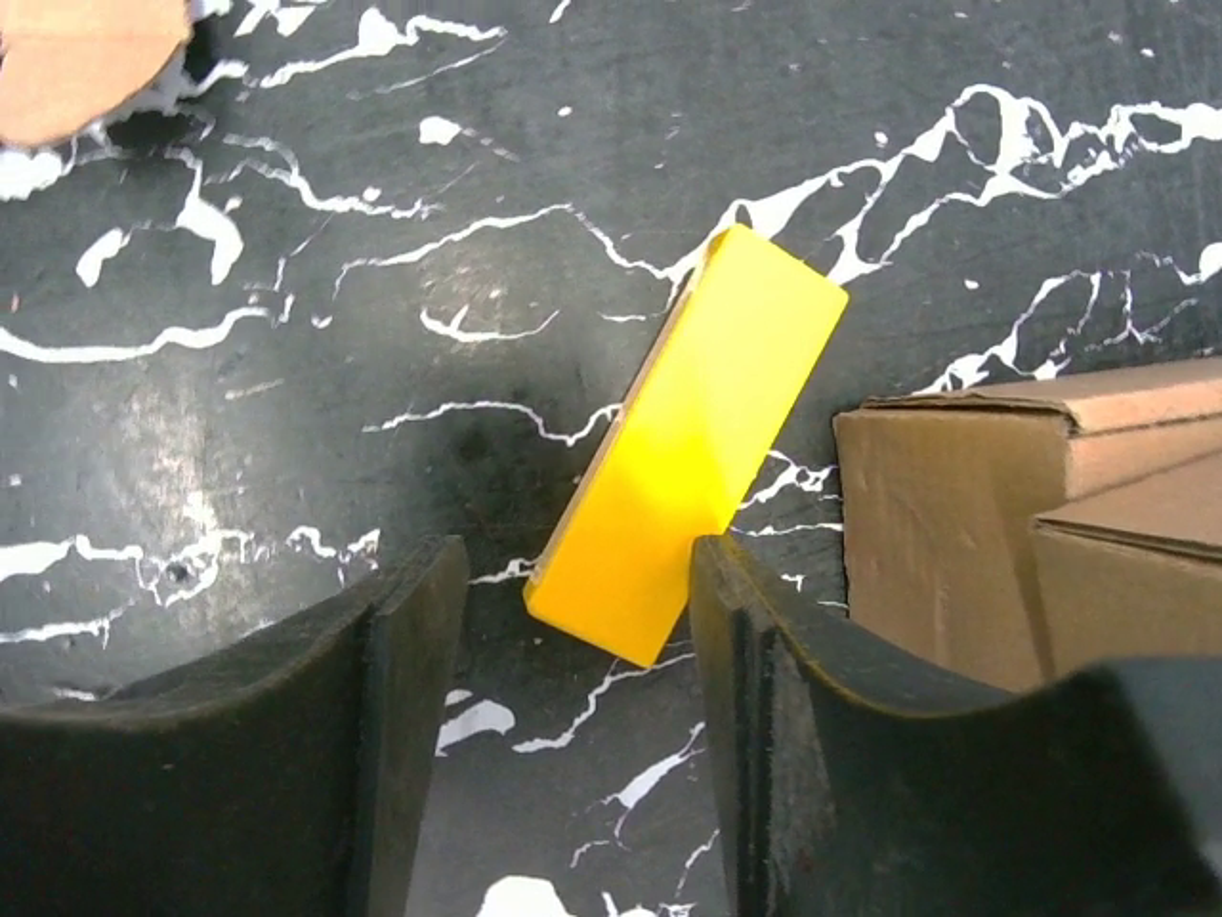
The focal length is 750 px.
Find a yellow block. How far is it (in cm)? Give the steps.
Position in the image: (736, 352)
Edges: (583, 638), (787, 256)
Apparent size = √((787 − 583)² + (638 − 256)²) = 433 px
Actual size ≈ 8.2 cm
Distance from the camera = focal length × actual size ÷ apparent size = 750 × 8.2 ÷ 433 = 14.2 cm
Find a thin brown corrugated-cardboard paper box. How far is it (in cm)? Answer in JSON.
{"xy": [948, 476], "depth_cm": 13.8}
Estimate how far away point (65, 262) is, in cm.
14.0
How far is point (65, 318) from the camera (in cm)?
14.1
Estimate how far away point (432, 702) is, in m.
0.14
